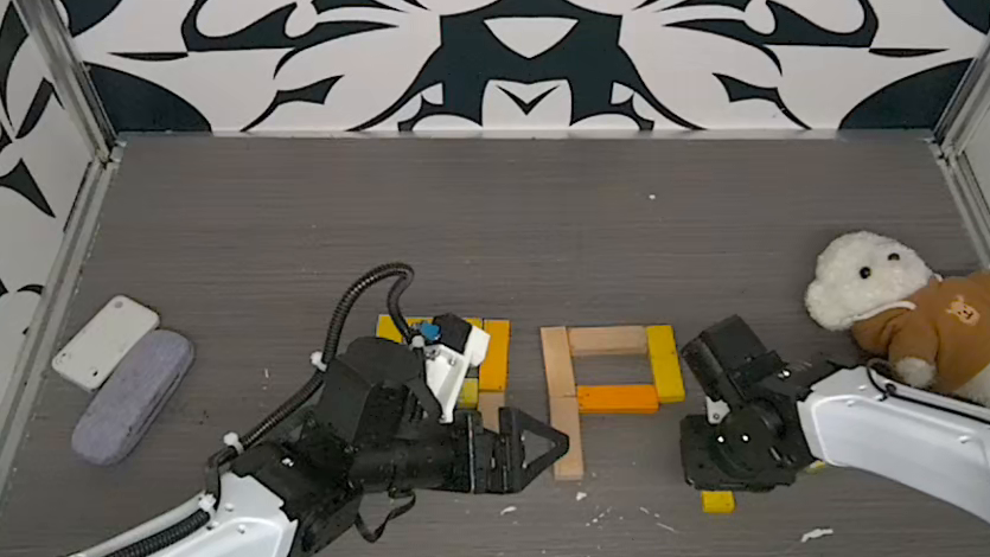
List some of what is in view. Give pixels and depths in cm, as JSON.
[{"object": "purple grey pouch", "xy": [117, 415], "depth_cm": 93.4}, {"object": "white small device", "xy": [94, 356], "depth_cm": 98.6}]
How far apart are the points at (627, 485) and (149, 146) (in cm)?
78.7
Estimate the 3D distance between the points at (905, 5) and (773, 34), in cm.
16.0
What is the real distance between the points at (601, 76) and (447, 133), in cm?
23.2
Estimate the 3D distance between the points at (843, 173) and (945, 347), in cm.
37.2
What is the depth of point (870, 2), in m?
1.121
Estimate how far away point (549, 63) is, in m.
1.185
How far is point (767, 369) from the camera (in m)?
0.752
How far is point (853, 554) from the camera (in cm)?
88.1
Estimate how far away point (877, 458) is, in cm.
60.6
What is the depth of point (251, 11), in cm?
112.3
